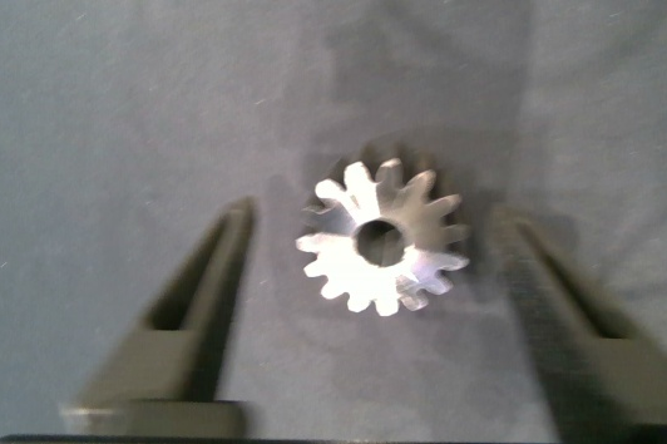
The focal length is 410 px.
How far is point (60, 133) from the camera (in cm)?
15.9
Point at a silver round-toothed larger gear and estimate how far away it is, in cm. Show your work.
Position in the image: (376, 201)
Edge pixels: (296, 244), (465, 232)
Size in pixels = sqrt((465 - 296)^2 + (244 - 232)^2) = 169 px
Real size: about 4.7 cm
Distance from the camera = focal length * real size / size in pixels = 410 * 4.7 / 169 = 11.4 cm
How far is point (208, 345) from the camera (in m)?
0.08
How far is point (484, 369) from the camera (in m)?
0.17
